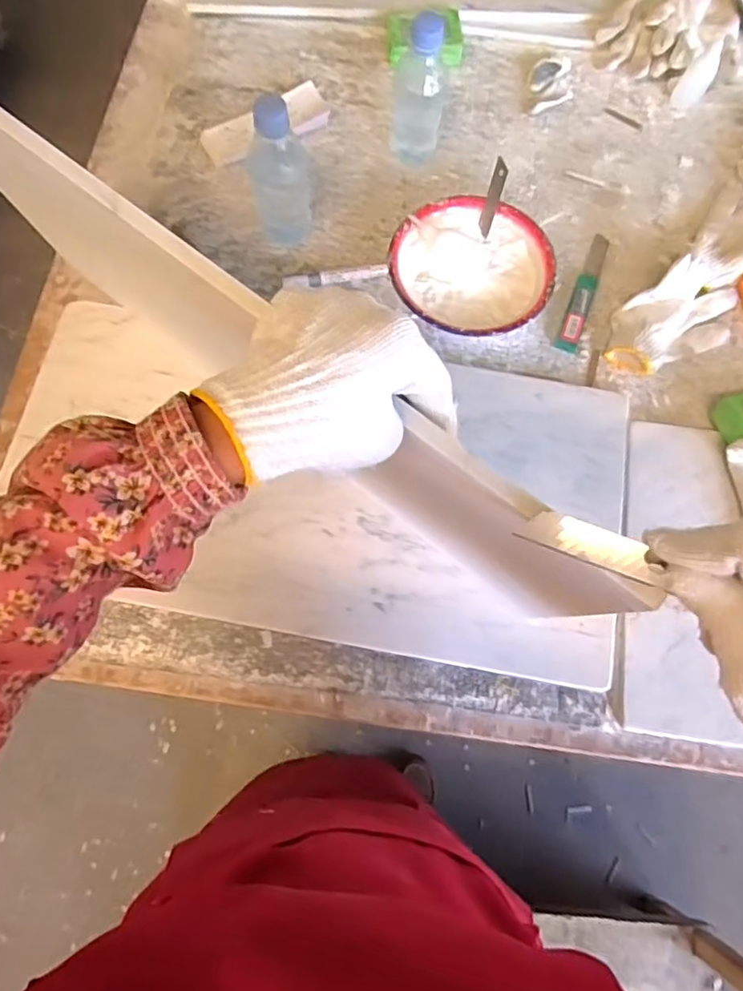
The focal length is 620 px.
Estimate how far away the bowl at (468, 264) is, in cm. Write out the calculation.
Endpoints: (386, 265), (556, 265)
Physical size ≈ 18.7 cm
Size in pixels = 556 - 386 = 170 px
Distance = focal length * physical size / size in pixels = 620 * 18.7 / 170 = 68.2 cm
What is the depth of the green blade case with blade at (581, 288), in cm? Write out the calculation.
Endpoints: (603, 236), (564, 351)
Physical size ≈ 13.8 cm
Size in pixels = sqrt((603 - 564)^2 + (351 - 236)^2) = 121 px
Distance = focal length * physical size / size in pixels = 620 * 13.8 / 121 = 70.7 cm
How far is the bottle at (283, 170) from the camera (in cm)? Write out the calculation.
Endpoints: (263, 94), (294, 247)
Physical size ≈ 16.0 cm
Size in pixels = sqrt((294 - 263)^2 + (247 - 94)^2) = 156 px
Distance = focal length * physical size / size in pixels = 620 * 16.0 / 156 = 63.6 cm
